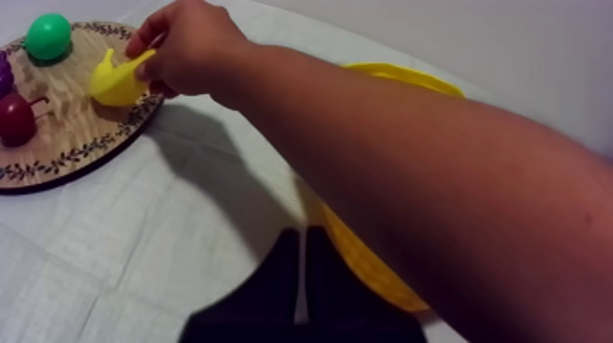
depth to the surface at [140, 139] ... 32.1 cm
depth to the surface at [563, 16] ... 47.8 cm
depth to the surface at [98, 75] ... 30.9 cm
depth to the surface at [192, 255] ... 26.2 cm
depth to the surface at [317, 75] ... 16.6 cm
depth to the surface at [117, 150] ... 30.3 cm
